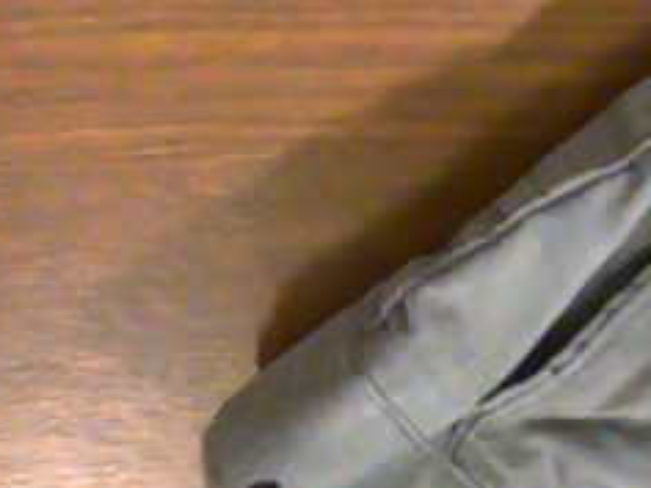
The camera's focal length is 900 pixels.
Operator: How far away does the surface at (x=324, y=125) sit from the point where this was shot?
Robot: 19.6 cm.
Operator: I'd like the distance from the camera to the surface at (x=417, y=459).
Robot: 20.9 cm.
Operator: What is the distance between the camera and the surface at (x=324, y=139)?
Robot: 19.7 cm.
